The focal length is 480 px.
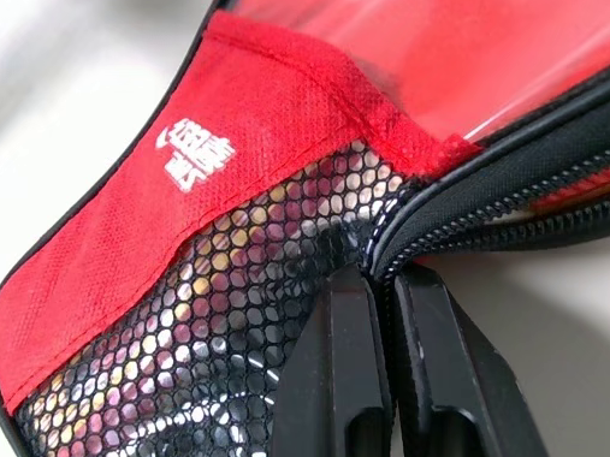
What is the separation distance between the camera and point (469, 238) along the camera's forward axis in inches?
3.33

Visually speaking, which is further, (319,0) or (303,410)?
(319,0)

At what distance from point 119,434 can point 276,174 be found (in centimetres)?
6.6

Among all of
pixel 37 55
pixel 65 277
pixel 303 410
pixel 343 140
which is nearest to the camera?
pixel 303 410

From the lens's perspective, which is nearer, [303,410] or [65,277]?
[303,410]

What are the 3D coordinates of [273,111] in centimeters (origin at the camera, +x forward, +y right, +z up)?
(11.1, -0.7, 2.7)

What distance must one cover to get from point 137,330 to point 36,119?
20.3 centimetres

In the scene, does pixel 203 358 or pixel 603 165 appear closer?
pixel 603 165

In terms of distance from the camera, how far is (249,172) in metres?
0.11

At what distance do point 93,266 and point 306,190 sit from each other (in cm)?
6.8

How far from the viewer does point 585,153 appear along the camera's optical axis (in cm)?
6.9

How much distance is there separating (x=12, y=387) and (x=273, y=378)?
79mm

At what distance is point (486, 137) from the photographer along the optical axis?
8.1cm

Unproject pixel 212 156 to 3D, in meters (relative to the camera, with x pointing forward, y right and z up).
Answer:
(0.115, -0.022, 0.017)

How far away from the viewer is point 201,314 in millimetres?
103

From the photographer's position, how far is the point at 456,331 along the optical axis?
0.07 m

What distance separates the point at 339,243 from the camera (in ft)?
0.31

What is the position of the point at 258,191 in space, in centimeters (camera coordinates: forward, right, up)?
(10.5, -1.0, 0.8)

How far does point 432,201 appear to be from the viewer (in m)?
0.08

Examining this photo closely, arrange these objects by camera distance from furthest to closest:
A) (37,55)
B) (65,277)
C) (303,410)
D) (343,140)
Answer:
(37,55)
(65,277)
(343,140)
(303,410)

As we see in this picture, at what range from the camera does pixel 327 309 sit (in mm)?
76

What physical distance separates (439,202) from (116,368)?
0.08 m

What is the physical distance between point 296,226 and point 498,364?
50mm
